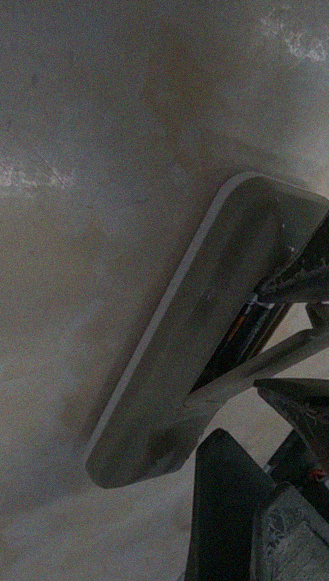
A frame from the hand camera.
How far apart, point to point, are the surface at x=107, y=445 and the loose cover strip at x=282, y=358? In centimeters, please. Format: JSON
{"answer_cm": 7.5}

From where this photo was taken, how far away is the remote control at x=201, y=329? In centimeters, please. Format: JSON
{"answer_cm": 14.5}

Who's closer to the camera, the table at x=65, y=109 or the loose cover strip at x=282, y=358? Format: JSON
{"answer": "table"}

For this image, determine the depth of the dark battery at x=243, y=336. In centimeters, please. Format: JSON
{"answer_cm": 15.5}

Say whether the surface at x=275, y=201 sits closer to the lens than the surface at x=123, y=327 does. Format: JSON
{"answer": true}

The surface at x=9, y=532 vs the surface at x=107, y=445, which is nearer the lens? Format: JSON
{"answer": "surface at x=107, y=445"}

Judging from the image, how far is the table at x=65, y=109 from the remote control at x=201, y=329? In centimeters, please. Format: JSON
{"answer_cm": 7.2}

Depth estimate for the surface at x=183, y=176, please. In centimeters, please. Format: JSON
{"answer_cm": 12.9}

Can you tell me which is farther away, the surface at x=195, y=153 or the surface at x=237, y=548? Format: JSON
{"answer": "surface at x=237, y=548"}

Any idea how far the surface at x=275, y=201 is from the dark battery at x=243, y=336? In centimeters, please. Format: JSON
{"answer_cm": 4.8}

